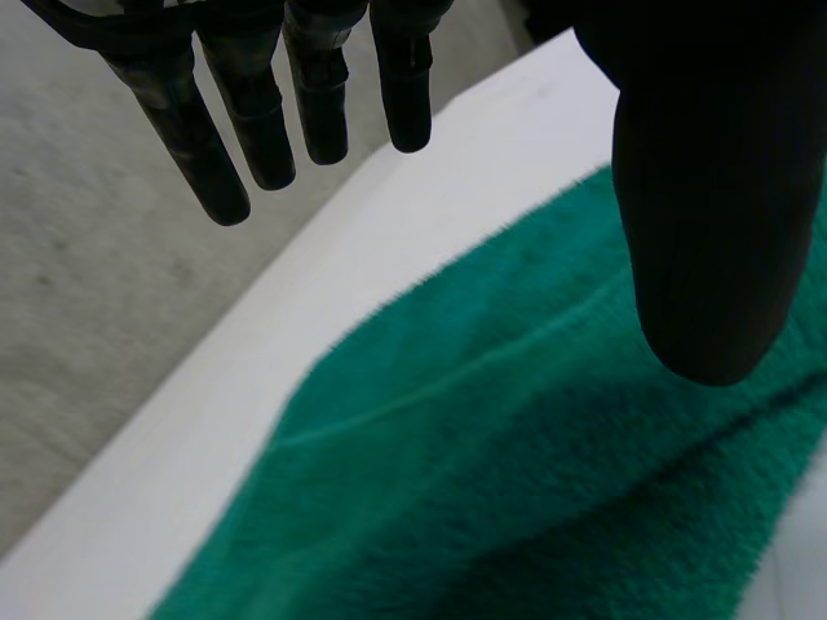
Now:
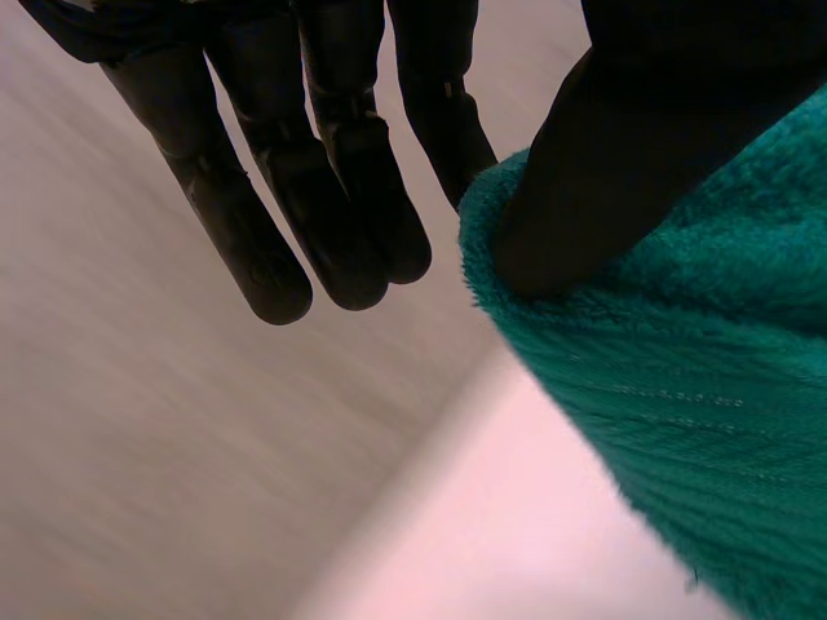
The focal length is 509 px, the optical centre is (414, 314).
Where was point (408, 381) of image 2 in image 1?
[108, 346]
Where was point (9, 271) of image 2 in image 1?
out of view
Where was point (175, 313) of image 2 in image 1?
out of view
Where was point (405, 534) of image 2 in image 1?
[76, 524]
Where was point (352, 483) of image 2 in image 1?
[14, 479]
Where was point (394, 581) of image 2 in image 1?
[42, 587]
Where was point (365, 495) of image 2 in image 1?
[36, 493]
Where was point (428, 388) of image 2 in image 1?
[137, 354]
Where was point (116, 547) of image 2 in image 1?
out of view
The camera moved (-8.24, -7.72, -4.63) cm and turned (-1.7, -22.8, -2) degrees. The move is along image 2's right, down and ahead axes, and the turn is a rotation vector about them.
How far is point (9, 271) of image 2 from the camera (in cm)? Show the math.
In image 1: out of view, so can't triangulate
Estimated depth: about 47.7 cm
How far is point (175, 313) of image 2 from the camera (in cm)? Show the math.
In image 1: out of view, so can't triangulate
Estimated depth: about 53.5 cm
